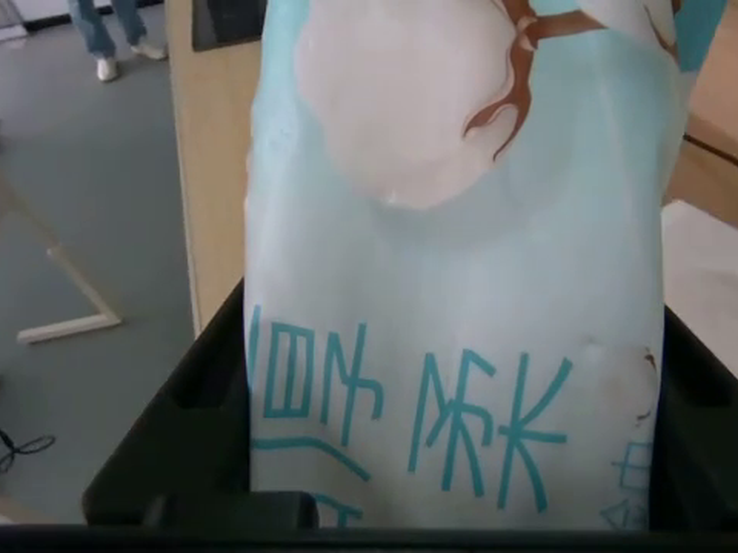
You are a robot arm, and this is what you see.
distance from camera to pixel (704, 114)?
About 42.4 cm
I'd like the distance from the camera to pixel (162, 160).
About 197.2 cm
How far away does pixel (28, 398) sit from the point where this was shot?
About 132.4 cm
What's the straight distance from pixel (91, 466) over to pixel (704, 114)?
About 134.0 cm
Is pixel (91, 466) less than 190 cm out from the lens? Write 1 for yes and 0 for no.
1
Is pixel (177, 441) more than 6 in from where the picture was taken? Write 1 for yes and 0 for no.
0
